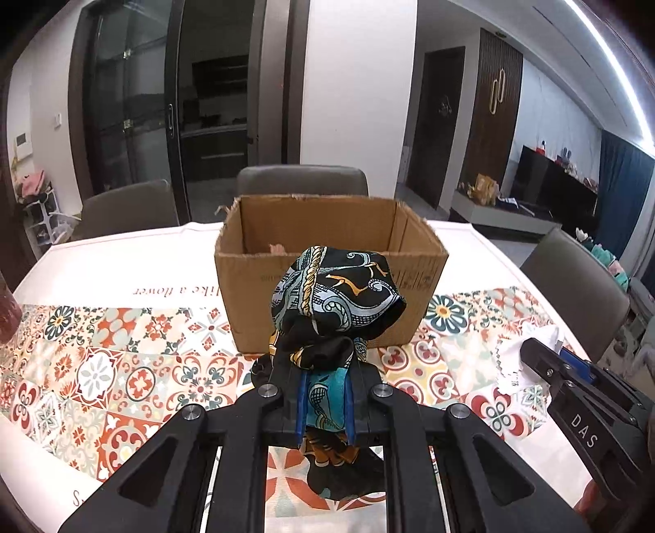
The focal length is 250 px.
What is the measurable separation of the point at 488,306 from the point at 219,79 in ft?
12.242

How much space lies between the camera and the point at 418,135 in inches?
115.25

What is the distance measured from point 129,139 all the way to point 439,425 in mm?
1832

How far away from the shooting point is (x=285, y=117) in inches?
44.85

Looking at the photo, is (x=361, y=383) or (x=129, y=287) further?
(x=129, y=287)

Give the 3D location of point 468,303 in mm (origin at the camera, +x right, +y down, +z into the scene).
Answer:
(262, 45, 404)

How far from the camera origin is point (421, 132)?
2.852 meters

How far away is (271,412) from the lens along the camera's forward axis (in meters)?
0.070

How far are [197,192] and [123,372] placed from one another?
3.041 m

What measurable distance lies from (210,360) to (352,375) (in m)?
0.267

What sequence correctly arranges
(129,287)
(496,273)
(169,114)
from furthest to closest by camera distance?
(169,114) > (496,273) > (129,287)

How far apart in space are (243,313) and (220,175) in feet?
10.882

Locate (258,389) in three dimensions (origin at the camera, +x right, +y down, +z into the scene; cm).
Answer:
(-2.2, 3.7, 7.6)

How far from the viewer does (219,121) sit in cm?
274.9

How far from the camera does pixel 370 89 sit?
104.9 centimetres

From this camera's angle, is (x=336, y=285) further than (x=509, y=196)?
No

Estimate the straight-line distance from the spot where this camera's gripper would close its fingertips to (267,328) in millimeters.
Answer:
154

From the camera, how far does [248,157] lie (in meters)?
1.459

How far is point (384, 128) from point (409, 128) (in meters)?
2.426

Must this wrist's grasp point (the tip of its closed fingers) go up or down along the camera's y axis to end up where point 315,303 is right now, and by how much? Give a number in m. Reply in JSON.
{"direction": "up", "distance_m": 0.025}

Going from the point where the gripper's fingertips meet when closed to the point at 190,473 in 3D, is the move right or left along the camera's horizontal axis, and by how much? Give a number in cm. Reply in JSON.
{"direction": "left", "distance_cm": 3.4}

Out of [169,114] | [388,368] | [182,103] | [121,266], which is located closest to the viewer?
[388,368]

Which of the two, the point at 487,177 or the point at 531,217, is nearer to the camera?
the point at 487,177

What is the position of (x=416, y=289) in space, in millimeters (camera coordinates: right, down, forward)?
(98, 11, 257)

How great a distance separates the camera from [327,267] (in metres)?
0.109

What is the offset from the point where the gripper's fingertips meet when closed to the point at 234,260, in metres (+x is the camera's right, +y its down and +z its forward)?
(-0.078, -0.051, 0.079)

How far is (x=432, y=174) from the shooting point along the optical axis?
275.3cm
